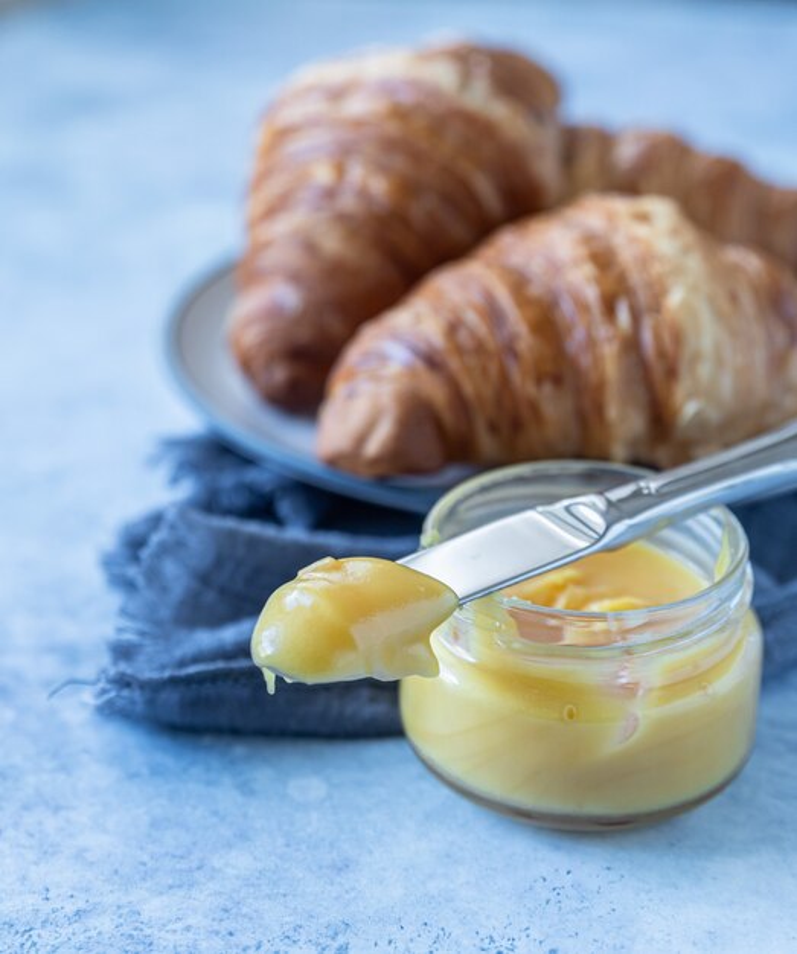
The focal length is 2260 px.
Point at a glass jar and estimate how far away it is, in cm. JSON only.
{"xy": [596, 691], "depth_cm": 42.7}
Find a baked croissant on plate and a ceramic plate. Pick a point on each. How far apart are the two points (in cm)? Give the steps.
Baked croissant on plate: pixel (380, 194), depth ≈ 62.0 cm
Ceramic plate: pixel (264, 419), depth ≈ 59.2 cm
Gap across the image ≈ 6.9 cm
Depth gap = 62.0 - 59.2 = 2.8 cm
Straight-line distance = sqrt(gap across the image^2 + depth gap^2) = sqrt(6.9^2 + 2.8^2) = 7.4 cm
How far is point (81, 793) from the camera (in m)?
0.459
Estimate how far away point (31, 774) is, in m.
0.464
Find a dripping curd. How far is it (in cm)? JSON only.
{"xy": [351, 622], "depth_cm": 41.0}
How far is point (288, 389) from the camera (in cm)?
59.3
